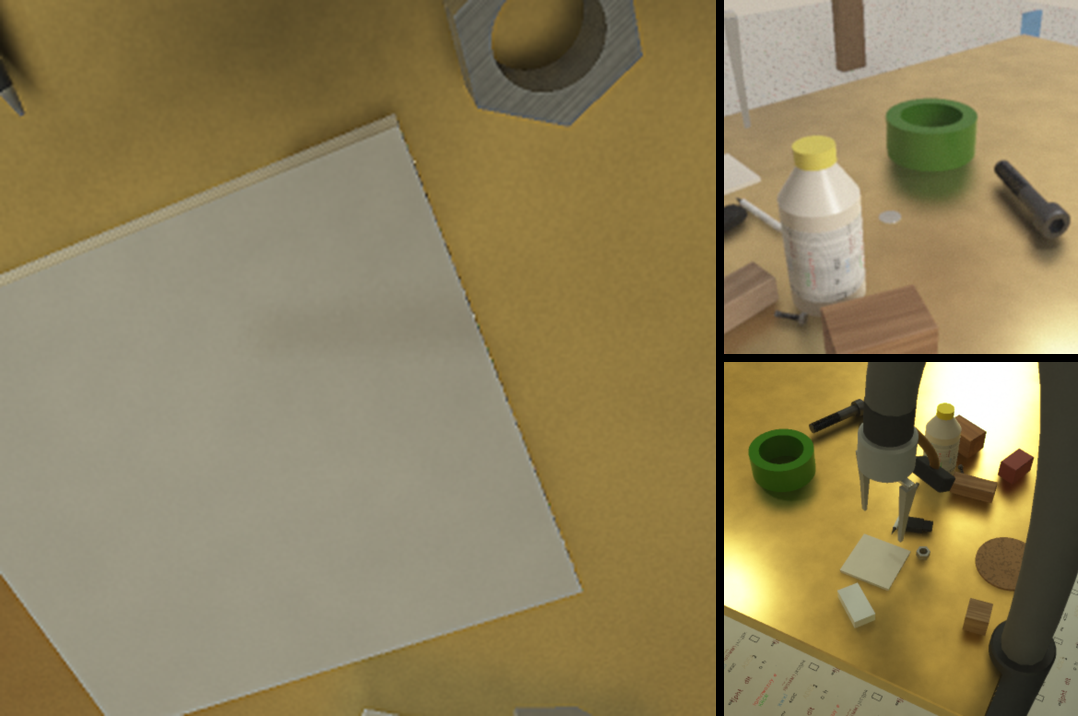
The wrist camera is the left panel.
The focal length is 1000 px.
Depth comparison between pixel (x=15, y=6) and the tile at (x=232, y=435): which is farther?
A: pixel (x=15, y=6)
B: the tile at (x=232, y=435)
B
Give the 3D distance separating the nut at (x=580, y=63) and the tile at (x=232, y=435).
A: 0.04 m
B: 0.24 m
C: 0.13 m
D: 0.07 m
D
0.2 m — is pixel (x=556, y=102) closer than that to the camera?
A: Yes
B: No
A
